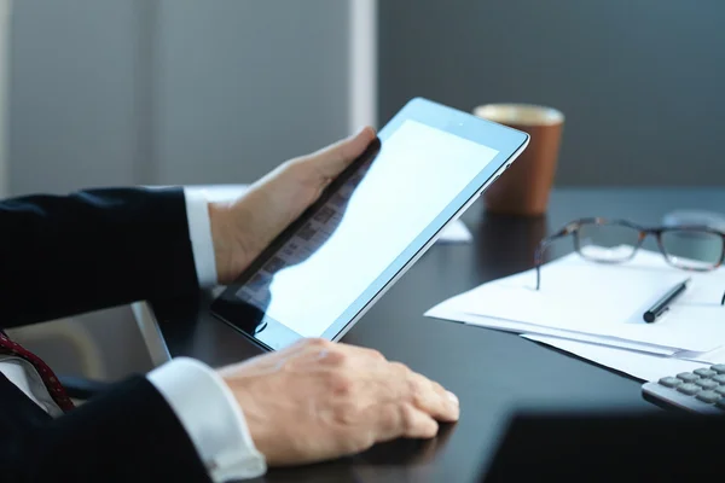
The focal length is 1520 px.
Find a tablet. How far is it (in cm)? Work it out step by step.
Pixel: (369, 226)
Edge pixels: (245, 335), (492, 122)
Apparent size = √((492 - 245)² + (335 - 122)²) = 326 px
Real size ≈ 24.4 cm
Distance = focal length × real size / apparent size = 1520 × 24.4 / 326 = 113.8 cm
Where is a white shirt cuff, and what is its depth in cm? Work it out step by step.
Pixel: (201, 236)
Edge pixels: (193, 190), (208, 286)
Apparent size = √((208 - 193)² + (286 - 190)²) = 97 px
Real size ≈ 7.8 cm
Distance = focal length × real size / apparent size = 1520 × 7.8 / 97 = 122.2 cm
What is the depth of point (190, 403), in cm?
90.0
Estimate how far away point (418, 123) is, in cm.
120.1
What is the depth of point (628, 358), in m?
1.067
